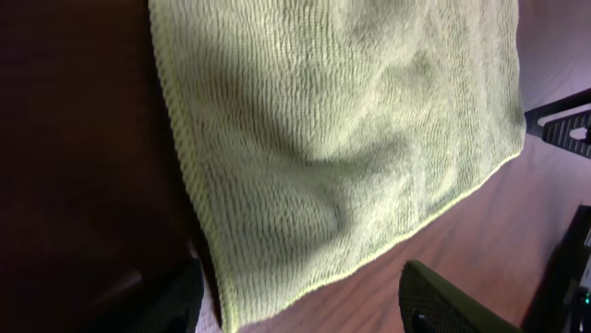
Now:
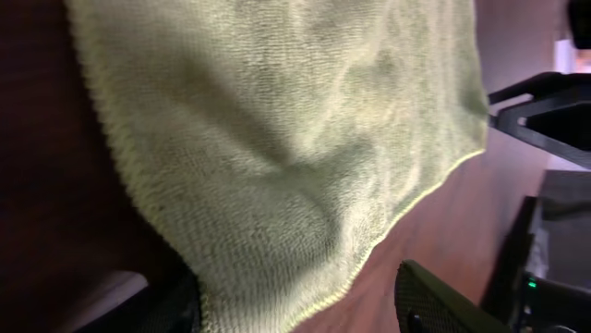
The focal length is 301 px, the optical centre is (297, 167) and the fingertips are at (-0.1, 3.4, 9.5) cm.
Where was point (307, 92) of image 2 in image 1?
[346, 91]
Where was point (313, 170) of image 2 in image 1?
[346, 165]
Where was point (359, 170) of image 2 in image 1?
[392, 168]
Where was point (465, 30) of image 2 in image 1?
[507, 30]
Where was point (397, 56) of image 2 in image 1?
[434, 57]
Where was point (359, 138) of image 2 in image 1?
[394, 136]
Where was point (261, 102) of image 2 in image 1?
[302, 98]
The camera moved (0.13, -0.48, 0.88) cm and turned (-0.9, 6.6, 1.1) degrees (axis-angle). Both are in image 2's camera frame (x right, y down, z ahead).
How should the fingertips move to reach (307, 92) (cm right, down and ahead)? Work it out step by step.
Same point in image 1: (346, 91)
Lens distortion: small
Without the rotation = (346, 91) rotated by (0.9, -6.6, -1.1) degrees = (310, 86)
Parallax in y = 86 - 92 = -6 px, too small to triangulate
Depth by eye ≈ 11.6 cm
Right of the camera = (x - centre x) × depth / focal length = (307 - 297) × 11.6 / 301 = 0.4 cm
Down from the camera = (y - centre y) × depth / focal length = (92 - 167) × 11.6 / 301 = -2.9 cm
From the fingertips = (right, down, depth) - fingertips = (0.4, -2.9, 11.6) - (-0.1, 3.4, 9.5) = (0.5, -6.3, 2.1) cm
Between the fingers? no
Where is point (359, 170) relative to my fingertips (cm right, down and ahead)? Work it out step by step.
Same point in image 1: (392, 168)
Lens distortion: small
Without the rotation = (392, 168) rotated by (0.9, -6.6, -1.1) degrees = (355, 162)
Parallax in y = 162 - 170 = -8 px, too small to triangulate
Depth by eye ≈ 13.8 cm
Right of the camera = (x - centre x) × depth / focal length = (359 - 297) × 13.8 / 301 = 2.8 cm
Down from the camera = (y - centre y) × depth / focal length = (170 - 167) × 13.8 / 301 = 0.1 cm
From the fingertips = (right, down, depth) - fingertips = (2.8, 0.1, 13.8) - (-0.1, 3.4, 9.5) = (2.9, -3.3, 4.3) cm
Between the fingers? no
